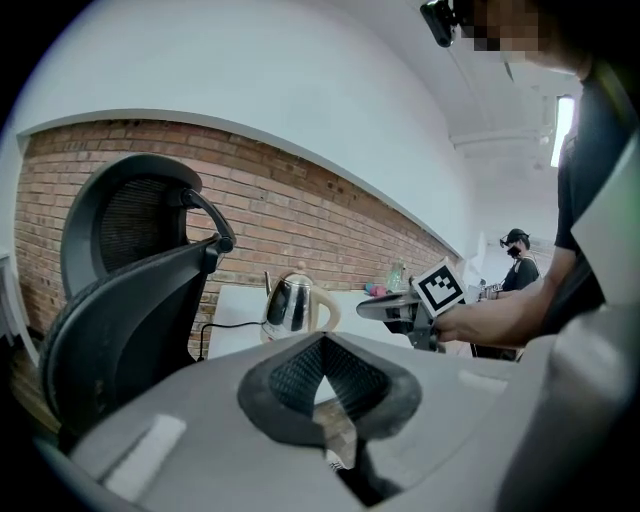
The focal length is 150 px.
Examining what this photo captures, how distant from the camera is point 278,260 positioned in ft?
2.518

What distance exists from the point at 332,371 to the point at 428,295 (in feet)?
0.608

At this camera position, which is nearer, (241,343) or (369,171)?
(241,343)

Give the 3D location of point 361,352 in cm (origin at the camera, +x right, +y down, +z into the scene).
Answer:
(2.2, 5.6, 7.7)

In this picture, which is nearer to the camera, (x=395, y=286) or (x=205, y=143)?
(x=205, y=143)

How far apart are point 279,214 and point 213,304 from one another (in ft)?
1.844

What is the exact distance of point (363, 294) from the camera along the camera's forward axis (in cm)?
102.3

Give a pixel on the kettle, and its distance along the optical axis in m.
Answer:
(291, 304), 0.361 m

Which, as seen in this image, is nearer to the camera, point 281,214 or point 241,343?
point 241,343

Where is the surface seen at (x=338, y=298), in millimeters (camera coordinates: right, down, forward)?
(89, 251, 870)

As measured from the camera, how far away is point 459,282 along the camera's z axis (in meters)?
0.178

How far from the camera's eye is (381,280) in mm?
1239

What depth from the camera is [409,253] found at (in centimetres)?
140.6

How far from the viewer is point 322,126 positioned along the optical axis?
0.595 metres

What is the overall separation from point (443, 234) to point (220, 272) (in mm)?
2137

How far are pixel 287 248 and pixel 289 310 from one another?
1.534ft

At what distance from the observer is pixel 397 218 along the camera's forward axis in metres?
1.199

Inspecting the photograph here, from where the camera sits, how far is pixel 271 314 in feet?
1.191
